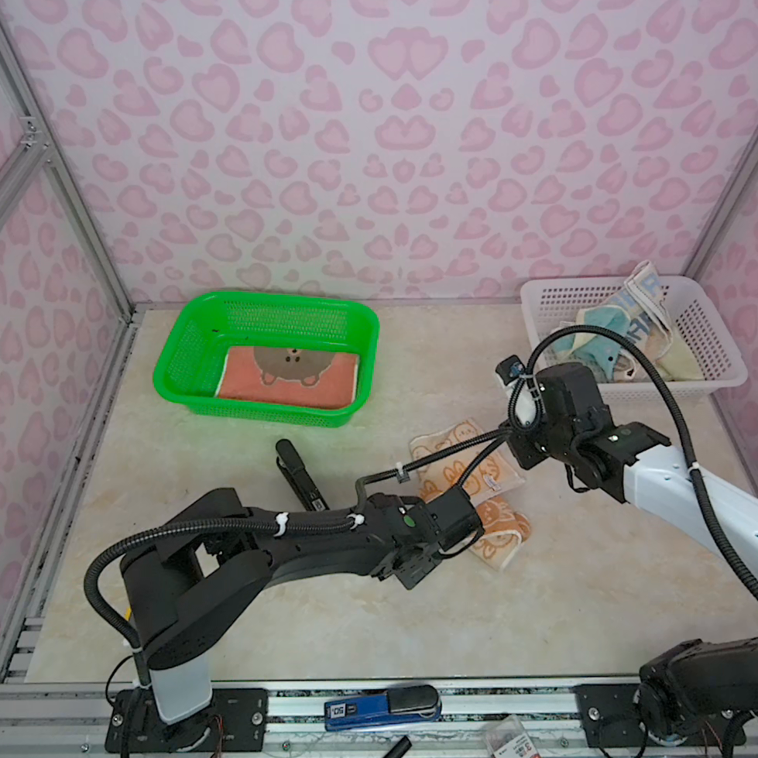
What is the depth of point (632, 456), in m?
0.598
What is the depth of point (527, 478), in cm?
96.8
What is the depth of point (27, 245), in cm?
94.9
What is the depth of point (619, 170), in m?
1.034
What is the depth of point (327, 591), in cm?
86.0
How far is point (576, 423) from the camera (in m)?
0.664
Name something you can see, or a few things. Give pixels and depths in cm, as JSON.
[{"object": "blue stapler", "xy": [397, 702], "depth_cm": 71.7}, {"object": "front aluminium base rail", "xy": [519, 727], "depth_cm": 72.9}, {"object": "aluminium frame rail", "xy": [38, 150], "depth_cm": 91.5}]
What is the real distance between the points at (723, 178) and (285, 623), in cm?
106.3
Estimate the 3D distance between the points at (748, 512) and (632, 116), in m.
0.711
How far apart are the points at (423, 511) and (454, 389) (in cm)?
42.8
